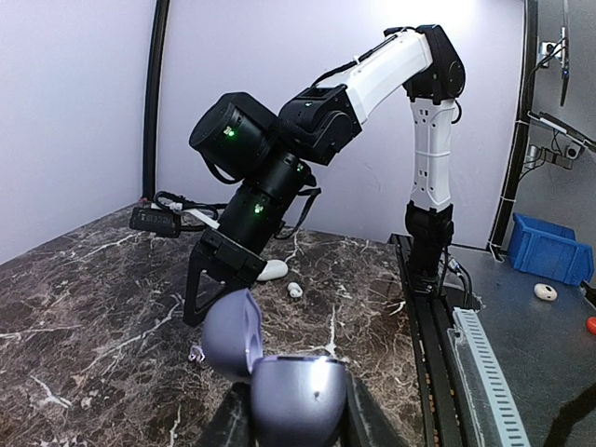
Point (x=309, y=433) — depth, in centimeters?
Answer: 6.8cm
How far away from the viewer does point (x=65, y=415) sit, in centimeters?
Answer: 21.5cm
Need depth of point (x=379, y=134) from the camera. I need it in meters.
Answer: 0.753m
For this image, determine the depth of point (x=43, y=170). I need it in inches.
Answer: 21.0in
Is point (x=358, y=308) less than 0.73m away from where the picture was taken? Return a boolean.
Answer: True
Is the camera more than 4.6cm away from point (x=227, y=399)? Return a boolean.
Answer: True
